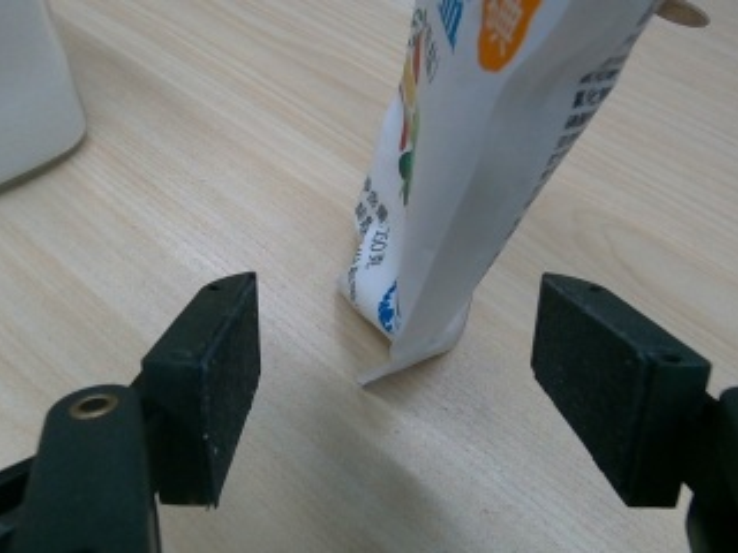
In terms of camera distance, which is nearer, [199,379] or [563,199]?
[199,379]

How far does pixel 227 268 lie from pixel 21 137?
78 mm

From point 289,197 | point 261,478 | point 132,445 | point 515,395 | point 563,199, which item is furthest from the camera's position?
point 563,199

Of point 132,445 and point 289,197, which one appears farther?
point 289,197

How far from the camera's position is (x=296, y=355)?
0.485 feet

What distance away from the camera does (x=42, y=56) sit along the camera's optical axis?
0.149m

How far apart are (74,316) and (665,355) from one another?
145mm

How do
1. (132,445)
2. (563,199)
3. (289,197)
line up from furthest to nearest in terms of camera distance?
(563,199), (289,197), (132,445)

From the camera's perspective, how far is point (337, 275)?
0.168 meters

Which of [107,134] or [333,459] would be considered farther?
[107,134]

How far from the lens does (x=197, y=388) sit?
6.6 centimetres

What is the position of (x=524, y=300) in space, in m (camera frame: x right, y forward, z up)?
(0.054, 0.175, -0.008)

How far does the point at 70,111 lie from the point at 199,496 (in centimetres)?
15.4

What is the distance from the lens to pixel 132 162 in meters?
0.181

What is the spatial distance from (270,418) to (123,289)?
6.1 centimetres

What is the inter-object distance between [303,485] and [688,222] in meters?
0.191

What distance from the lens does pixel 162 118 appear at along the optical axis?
19.7 centimetres

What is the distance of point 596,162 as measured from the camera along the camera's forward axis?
9.00 inches

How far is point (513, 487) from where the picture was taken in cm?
13.6

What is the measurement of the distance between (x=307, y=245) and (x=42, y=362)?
0.086 meters

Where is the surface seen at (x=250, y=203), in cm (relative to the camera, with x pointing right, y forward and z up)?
(-4.3, 17.9, 2.6)

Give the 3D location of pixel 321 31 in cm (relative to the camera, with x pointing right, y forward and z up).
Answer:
(-2.4, 25.6, 12.6)

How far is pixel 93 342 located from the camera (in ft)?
0.454
